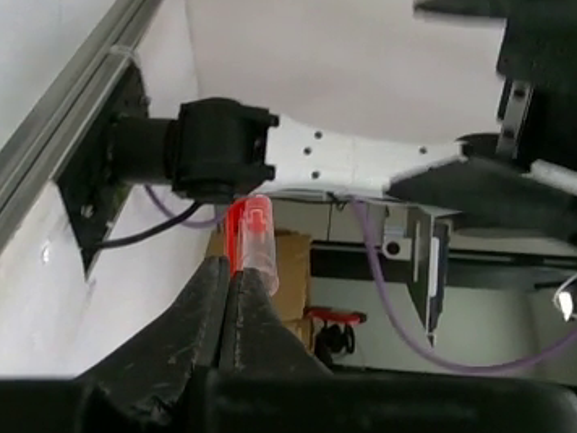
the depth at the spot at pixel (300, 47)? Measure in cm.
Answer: 81 cm
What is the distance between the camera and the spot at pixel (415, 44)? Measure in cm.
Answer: 79 cm
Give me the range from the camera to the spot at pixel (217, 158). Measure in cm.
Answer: 53 cm
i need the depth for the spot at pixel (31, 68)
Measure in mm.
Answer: 448 mm
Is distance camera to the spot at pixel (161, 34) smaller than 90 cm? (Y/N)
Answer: Y
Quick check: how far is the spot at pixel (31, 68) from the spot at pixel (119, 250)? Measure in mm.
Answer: 238 mm
